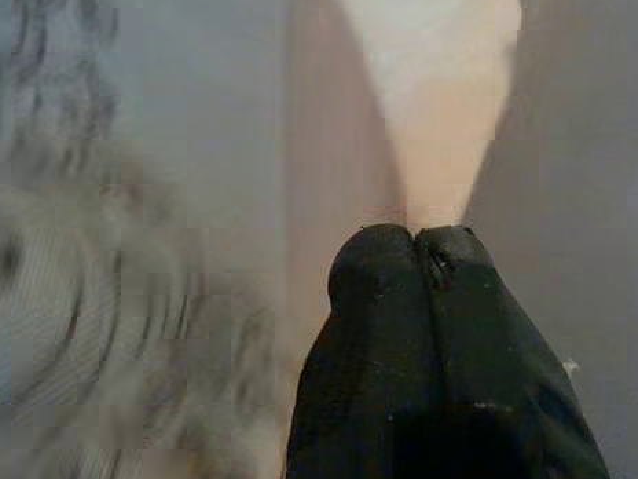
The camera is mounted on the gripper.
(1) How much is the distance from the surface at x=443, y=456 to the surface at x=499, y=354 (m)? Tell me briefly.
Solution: Estimated: 0.013 metres.
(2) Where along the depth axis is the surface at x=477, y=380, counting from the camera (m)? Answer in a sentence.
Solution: The surface at x=477, y=380 sits about 0.061 metres away.
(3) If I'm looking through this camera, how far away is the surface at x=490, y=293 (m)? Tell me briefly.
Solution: Estimated at 0.074 metres.
